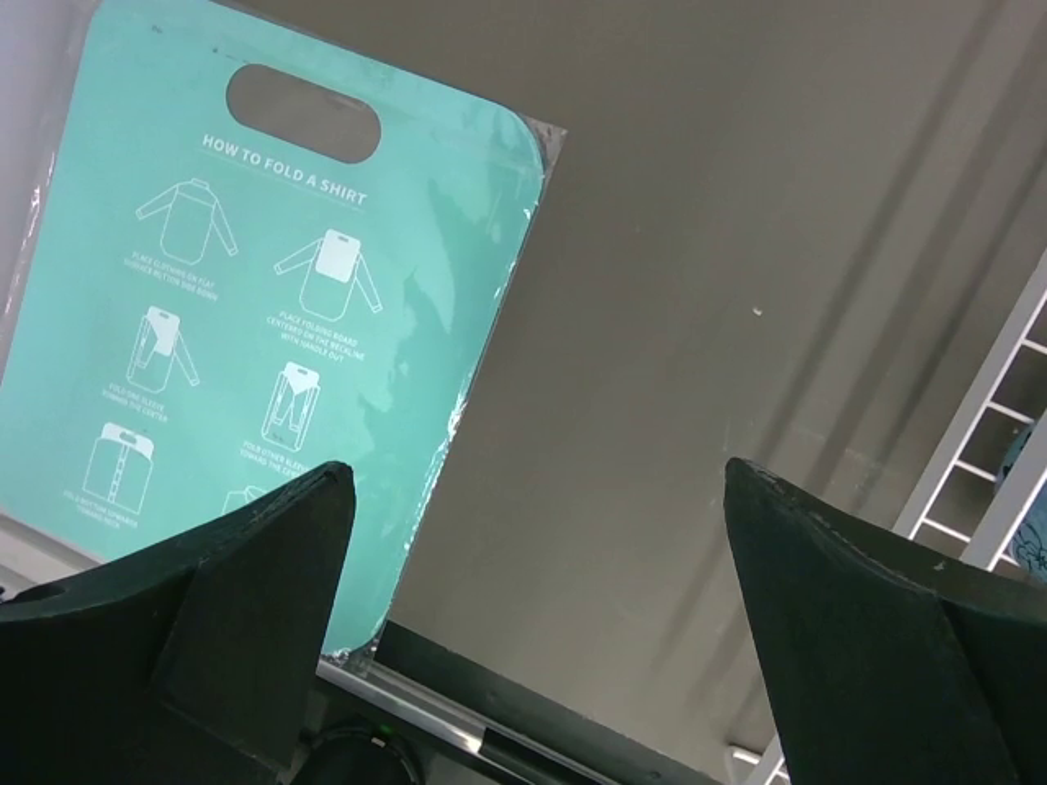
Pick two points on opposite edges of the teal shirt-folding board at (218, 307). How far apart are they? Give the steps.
Real span ≈ 25.4 cm
Endpoints: (34, 240), (467, 399)
Span in pixels = √((467 − 34)² + (399 − 240)²) = 461 px
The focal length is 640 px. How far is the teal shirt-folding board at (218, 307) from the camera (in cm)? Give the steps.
Distance from the camera = focal length × real span ÷ span in pixels = 640 × 25.4 ÷ 461 = 35.3 cm
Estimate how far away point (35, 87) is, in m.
0.34
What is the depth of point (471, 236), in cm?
31.3
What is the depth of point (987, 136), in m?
0.28
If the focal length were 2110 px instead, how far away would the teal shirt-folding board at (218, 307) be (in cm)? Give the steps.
Distance from the camera = focal length × real span ÷ span in pixels = 2110 × 25.4 ÷ 461 = 116.3 cm
